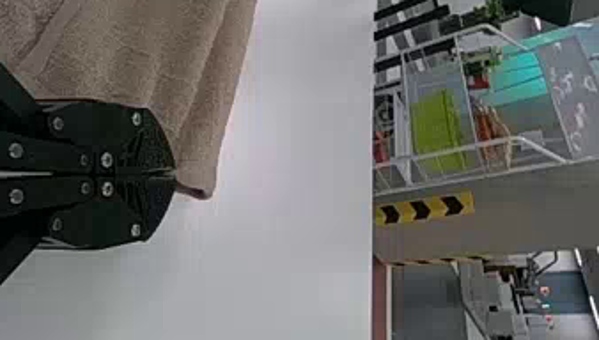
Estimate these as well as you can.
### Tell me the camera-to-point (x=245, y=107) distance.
36.8 centimeters

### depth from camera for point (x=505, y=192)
211.7 centimeters

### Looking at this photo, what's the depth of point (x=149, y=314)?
23.4 centimeters

